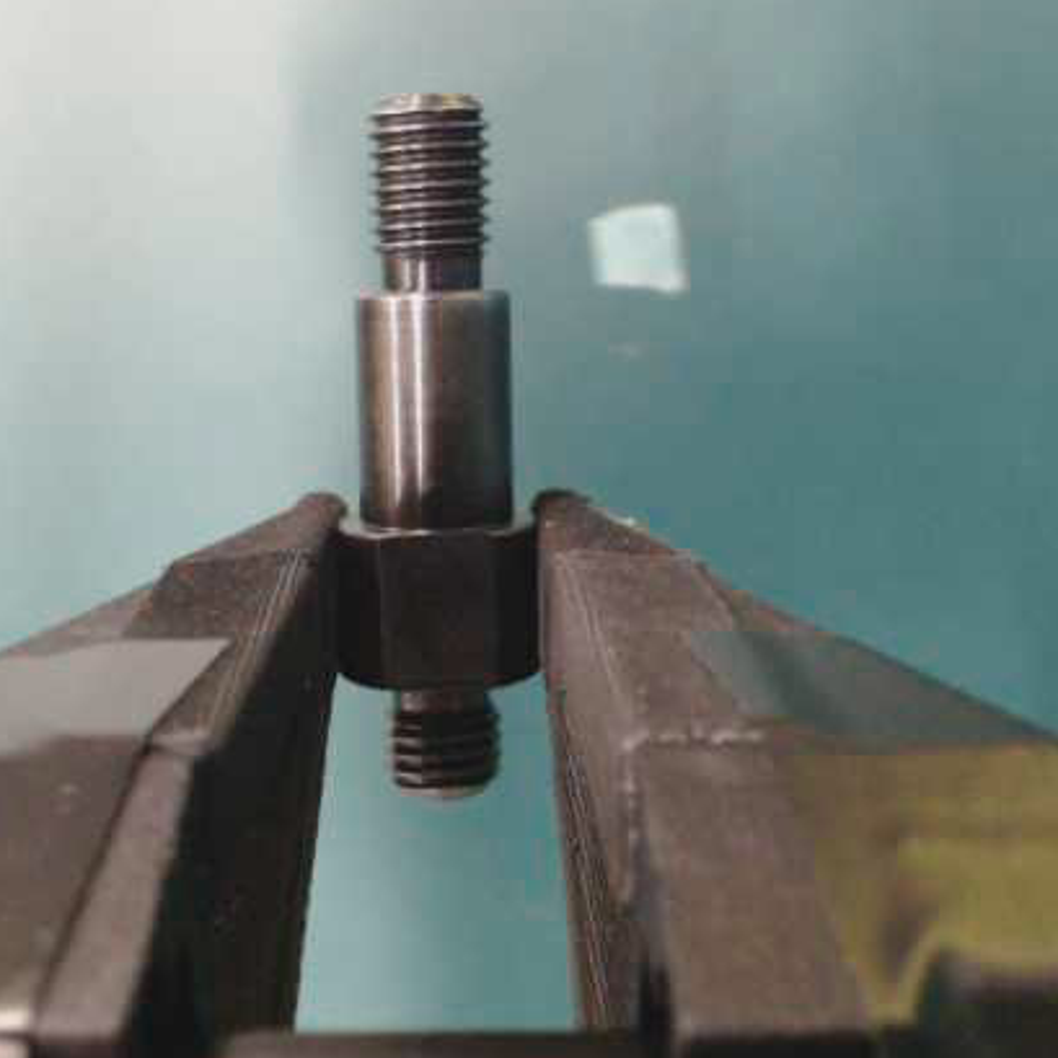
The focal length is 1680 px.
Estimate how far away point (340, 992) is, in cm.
22.3
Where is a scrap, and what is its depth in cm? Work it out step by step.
Location: (640, 244)
Opposite edges: (591, 258), (683, 246)
Size in pixels = sqrt((683 - 591)**2 + (258 - 246)**2) = 93 px
Actual size ~ 1.4 cm
Depth = focal length * actual size / size in pixels = 1680 * 1.4 / 93 = 25.3 cm
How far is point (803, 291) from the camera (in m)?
0.244
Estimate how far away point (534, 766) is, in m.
0.229
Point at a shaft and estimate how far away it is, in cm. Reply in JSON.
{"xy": [433, 402], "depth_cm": 15.4}
